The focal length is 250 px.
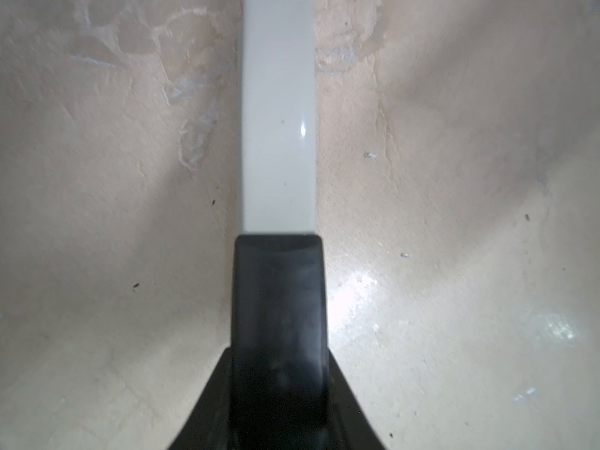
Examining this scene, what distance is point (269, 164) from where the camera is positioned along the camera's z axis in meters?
0.07

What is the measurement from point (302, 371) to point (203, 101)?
10.8 cm

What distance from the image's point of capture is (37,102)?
0.311ft

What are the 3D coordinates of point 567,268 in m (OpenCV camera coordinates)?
(0.156, 0.024, 0.167)

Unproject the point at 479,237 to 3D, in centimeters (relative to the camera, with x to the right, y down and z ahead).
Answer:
(9.8, 0.6, 15.1)

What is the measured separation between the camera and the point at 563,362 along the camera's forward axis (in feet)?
0.57

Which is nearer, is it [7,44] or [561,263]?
[7,44]

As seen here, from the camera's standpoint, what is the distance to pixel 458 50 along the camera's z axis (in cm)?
13.6

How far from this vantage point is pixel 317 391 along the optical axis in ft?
0.23

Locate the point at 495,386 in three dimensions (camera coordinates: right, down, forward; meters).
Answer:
(0.114, 0.089, 0.165)

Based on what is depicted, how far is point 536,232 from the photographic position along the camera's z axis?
0.16 m

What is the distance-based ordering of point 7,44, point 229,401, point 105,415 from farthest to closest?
point 105,415 > point 7,44 > point 229,401

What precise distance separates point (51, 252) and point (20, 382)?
0.06 m

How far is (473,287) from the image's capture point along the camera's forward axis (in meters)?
0.15

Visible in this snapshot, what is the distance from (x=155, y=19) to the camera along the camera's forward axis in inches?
4.02

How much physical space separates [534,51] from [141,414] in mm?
269

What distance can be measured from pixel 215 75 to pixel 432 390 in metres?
0.20

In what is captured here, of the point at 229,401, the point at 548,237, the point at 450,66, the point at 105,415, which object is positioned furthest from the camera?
the point at 548,237

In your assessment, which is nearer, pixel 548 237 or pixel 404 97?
pixel 404 97

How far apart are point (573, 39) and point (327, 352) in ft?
0.68

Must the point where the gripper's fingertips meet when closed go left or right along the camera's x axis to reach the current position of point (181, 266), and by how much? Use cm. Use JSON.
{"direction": "left", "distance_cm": 4.6}

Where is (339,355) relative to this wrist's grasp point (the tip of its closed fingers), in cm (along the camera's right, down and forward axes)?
(3.1, 1.7, 4.5)

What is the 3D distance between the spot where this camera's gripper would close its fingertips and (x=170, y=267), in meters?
0.06

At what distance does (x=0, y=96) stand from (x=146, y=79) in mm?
60

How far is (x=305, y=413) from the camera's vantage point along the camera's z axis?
0.07 meters

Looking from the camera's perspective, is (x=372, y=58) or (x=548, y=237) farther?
(x=548, y=237)

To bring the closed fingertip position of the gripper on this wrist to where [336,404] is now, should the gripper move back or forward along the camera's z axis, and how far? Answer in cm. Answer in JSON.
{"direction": "back", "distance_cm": 2.6}
